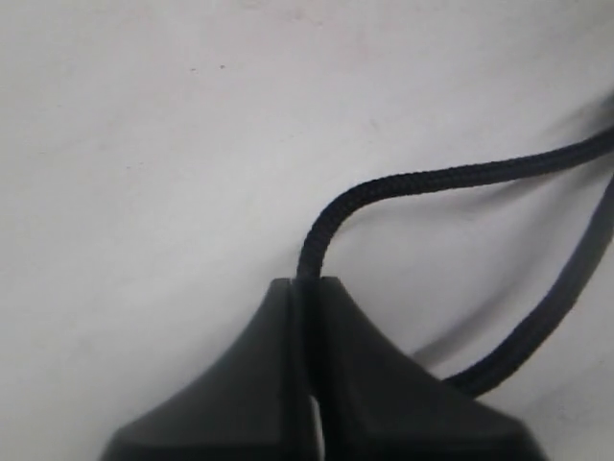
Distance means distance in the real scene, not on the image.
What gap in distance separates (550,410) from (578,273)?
50 millimetres

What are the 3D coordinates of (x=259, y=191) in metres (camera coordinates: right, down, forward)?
(-0.018, -0.007, 0.190)

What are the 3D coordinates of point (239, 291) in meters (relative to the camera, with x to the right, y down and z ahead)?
(-0.026, 0.032, 0.185)

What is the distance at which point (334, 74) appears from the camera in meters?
0.193

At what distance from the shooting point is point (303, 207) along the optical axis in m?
0.187

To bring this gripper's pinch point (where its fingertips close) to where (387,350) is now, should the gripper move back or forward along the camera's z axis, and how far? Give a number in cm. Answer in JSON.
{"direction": "back", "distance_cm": 3.9}

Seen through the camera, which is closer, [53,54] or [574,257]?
[574,257]

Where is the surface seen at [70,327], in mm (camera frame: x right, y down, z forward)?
(-93, 47, 189)

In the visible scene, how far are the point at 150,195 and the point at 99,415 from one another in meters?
0.087

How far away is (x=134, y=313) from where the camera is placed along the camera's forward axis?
188 millimetres

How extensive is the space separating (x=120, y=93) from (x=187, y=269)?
80 millimetres

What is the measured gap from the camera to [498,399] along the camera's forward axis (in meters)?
0.171

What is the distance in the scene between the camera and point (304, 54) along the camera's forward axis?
7.68 inches

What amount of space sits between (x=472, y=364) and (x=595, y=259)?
0.193 ft

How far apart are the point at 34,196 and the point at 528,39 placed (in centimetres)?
21.0

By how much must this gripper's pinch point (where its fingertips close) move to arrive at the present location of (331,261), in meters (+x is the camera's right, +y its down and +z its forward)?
(0.008, -0.011, 0.063)

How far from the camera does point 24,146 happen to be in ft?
0.662

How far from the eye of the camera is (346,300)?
0.333 feet

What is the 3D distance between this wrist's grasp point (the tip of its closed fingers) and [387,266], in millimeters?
69

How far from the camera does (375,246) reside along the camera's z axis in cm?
18.2

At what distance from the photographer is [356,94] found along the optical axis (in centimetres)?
19.1

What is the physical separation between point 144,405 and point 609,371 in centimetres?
17.1

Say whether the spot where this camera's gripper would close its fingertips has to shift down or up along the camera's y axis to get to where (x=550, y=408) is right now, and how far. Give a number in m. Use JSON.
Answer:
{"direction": "down", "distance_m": 0.039}
